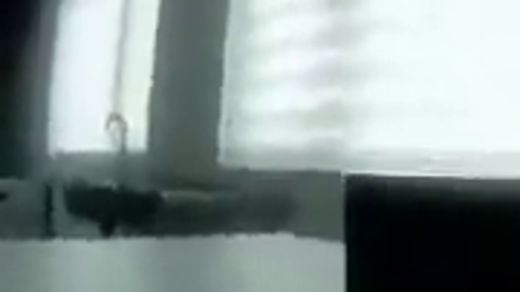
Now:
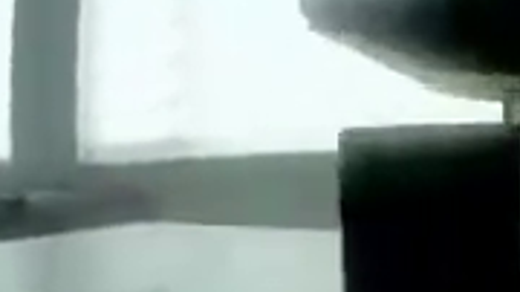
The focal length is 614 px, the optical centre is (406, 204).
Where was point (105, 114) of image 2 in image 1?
[251, 117]
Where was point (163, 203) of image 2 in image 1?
[307, 214]
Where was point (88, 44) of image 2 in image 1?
[236, 47]
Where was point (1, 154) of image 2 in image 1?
[137, 146]
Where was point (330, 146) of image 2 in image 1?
[482, 172]
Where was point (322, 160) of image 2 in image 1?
[472, 186]
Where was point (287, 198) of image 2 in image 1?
hidden
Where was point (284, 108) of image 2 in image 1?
[437, 129]
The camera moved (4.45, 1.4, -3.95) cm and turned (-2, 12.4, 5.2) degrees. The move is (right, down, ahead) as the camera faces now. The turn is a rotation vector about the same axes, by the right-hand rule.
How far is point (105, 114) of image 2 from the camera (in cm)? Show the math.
In image 1: (251, 117)
Lens distortion: too large to triangulate
Estimated depth ≈ 199.2 cm
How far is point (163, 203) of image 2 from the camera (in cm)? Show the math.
In image 1: (307, 214)
Lens distortion: too large to triangulate
Estimated depth ≈ 187.7 cm
